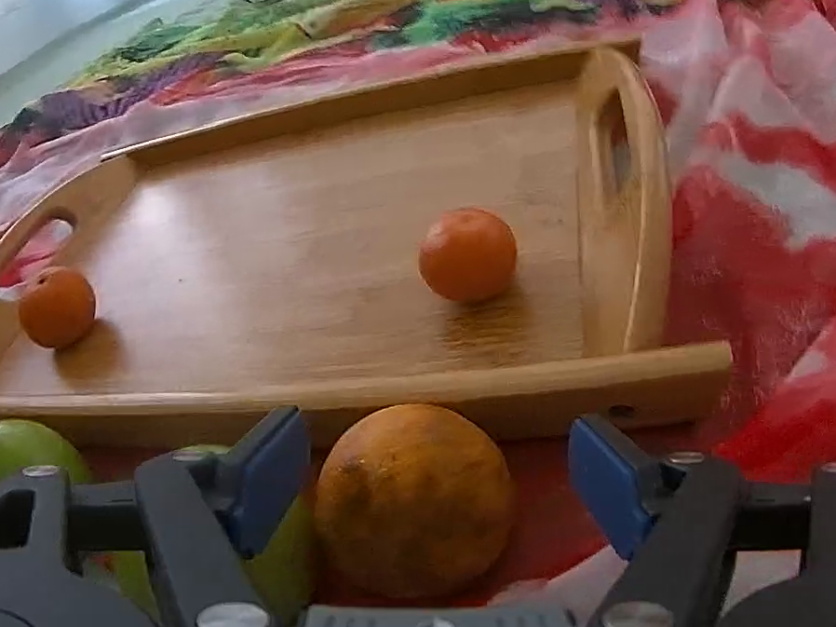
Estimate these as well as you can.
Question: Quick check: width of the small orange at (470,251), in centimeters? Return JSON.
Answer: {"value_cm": 3.5}

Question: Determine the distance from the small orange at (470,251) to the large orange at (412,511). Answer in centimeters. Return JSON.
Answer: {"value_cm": 10.5}

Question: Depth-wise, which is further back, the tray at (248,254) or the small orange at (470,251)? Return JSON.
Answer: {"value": "tray"}

